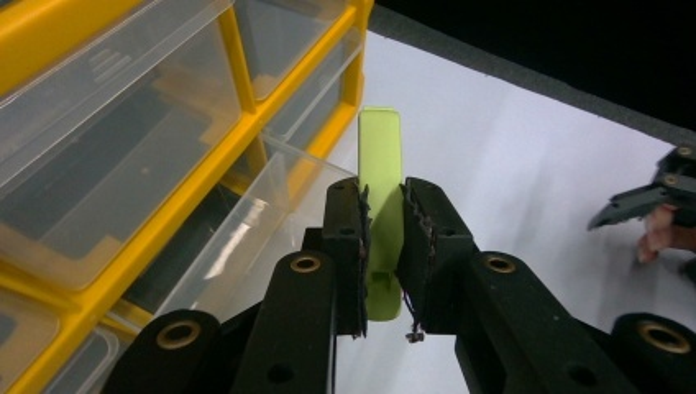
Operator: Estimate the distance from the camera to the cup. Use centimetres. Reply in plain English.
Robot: I don't see the cup anywhere in the frame.
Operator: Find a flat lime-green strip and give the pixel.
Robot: column 381, row 184
